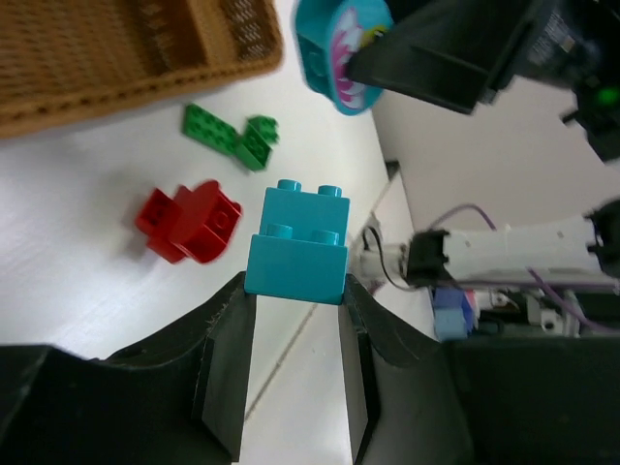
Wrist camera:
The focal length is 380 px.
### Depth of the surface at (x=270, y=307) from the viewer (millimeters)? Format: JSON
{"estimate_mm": 472}

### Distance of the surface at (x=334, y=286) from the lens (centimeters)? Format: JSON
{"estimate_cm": 12.1}

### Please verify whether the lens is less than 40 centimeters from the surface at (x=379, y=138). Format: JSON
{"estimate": false}

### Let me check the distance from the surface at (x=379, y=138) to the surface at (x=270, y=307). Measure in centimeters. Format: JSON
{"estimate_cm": 54.9}

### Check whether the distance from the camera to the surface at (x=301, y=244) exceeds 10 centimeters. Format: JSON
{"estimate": true}

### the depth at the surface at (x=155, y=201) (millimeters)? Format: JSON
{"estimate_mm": 319}

